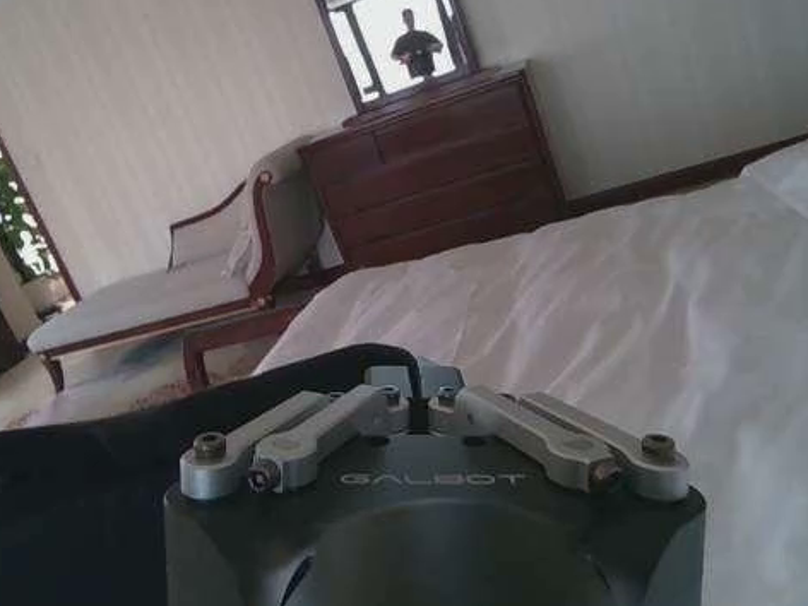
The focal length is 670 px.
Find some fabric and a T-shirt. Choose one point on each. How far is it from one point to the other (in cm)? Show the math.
Fabric: at (163, 295), depth ≈ 352.0 cm
T-shirt: at (413, 43), depth ≈ 340.8 cm
Gap across the image ≈ 183.7 cm
Depth gap = 352.0 - 340.8 = 11.2 cm
Distance = √(gap across the image² + depth gap²) = √(183.7² + 11.2²) = 184.0 cm
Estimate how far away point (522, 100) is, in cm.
294.3
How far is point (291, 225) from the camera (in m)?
3.38
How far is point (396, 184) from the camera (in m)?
3.19
